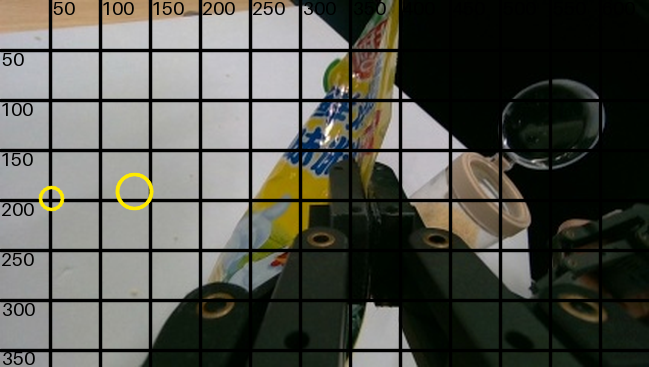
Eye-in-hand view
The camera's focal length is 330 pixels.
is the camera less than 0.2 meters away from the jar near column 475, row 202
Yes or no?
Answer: No
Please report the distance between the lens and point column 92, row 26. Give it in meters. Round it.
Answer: Roughly 0.27 meters
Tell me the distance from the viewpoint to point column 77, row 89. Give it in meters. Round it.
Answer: Roughly 0.23 meters
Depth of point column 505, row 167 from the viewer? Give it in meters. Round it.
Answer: Roughly 0.31 meters
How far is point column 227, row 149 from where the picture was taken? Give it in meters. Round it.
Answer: Roughly 0.27 meters
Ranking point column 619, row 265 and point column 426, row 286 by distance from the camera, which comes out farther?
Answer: Point column 619, row 265
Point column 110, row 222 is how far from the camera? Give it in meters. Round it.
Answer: Roughly 0.19 meters
